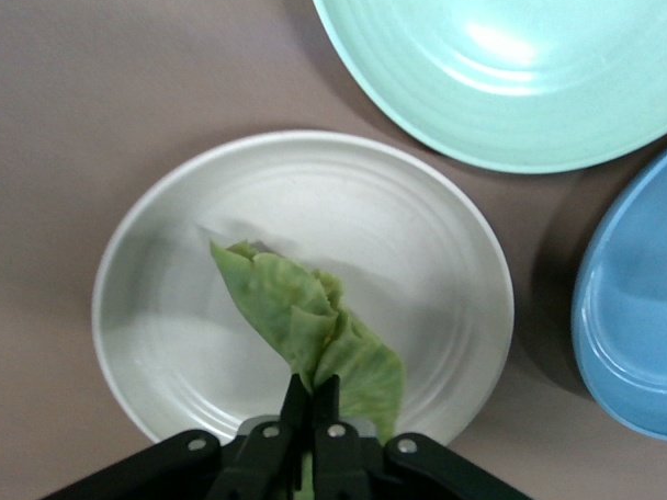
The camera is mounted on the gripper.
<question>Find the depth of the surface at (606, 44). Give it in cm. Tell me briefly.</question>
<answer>Depth: 17.9 cm.</answer>
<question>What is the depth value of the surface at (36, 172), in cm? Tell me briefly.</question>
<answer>19.2 cm from the camera.</answer>
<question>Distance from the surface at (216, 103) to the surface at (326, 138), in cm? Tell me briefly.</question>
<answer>~5.4 cm</answer>
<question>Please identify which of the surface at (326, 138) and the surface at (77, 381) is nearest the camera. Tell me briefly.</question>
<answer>Should be the surface at (326, 138).</answer>
